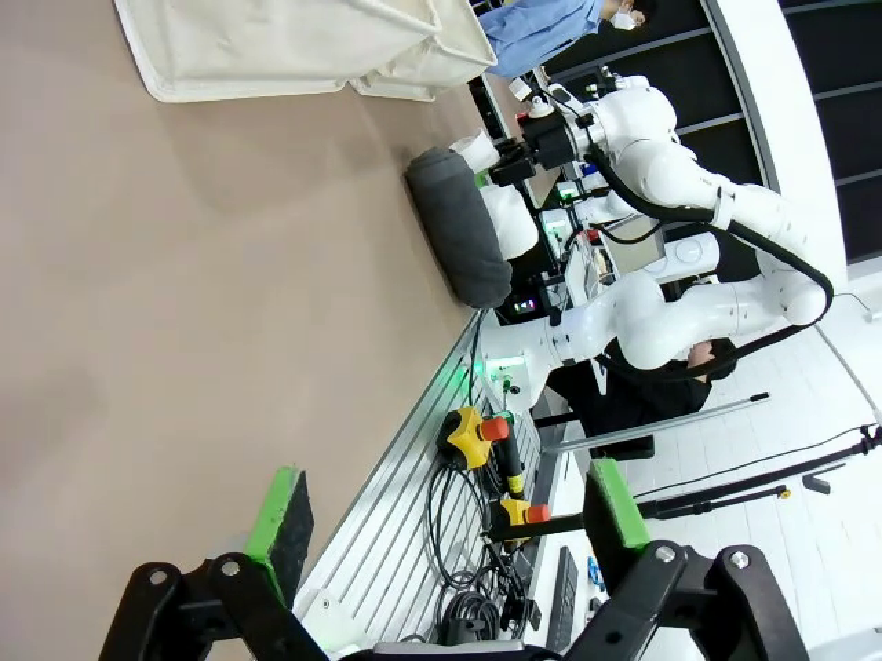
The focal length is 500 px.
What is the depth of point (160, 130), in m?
0.275
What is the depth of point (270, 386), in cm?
32.1
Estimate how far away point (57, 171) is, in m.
0.203
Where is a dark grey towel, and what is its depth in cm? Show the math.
Location: (455, 216)
Edges: (429, 152), (491, 307)
Apparent size = sqrt((491 - 429)^2 + (307 - 152)^2) = 167 px
Real size ≈ 20.8 cm
Distance from the camera = focal length * real size / apparent size = 500 * 20.8 / 167 = 62.3 cm
